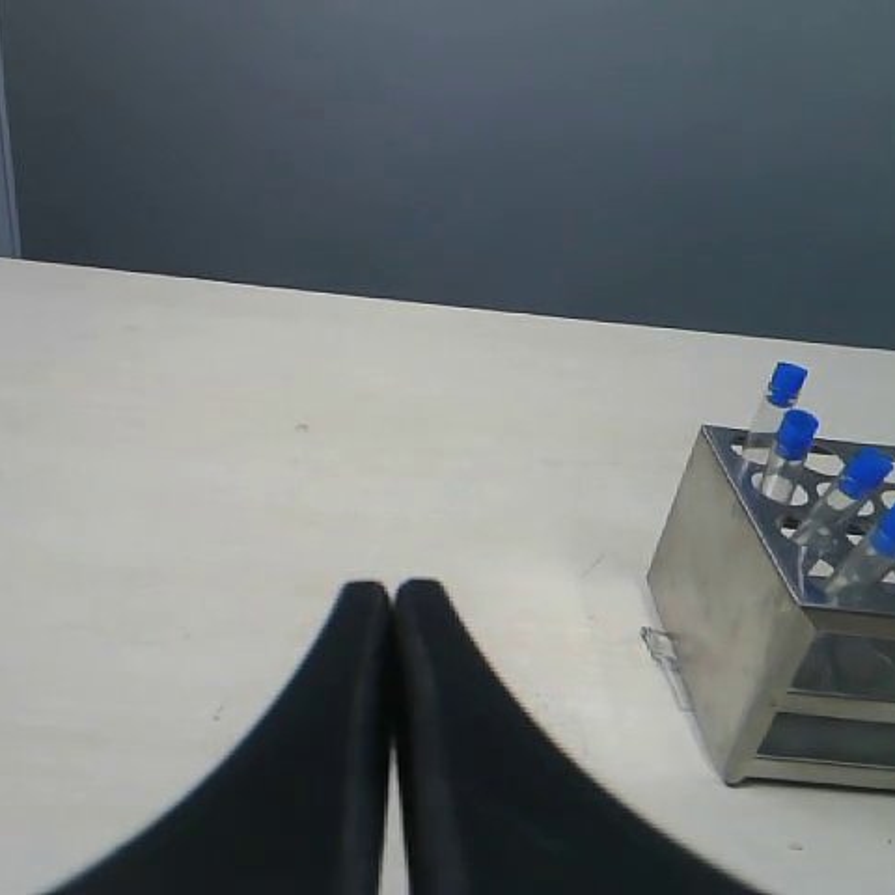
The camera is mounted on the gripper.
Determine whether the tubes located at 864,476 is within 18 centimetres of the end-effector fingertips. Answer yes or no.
No
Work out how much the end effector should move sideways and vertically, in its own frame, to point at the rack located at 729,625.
Right by 13.5 centimetres, down by 13.5 centimetres
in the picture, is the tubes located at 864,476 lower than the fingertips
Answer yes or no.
No
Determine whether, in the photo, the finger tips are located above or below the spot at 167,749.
Above
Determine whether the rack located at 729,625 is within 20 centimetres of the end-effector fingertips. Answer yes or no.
No
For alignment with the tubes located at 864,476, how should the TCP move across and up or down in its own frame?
Right by 18.1 centimetres, down by 7.6 centimetres
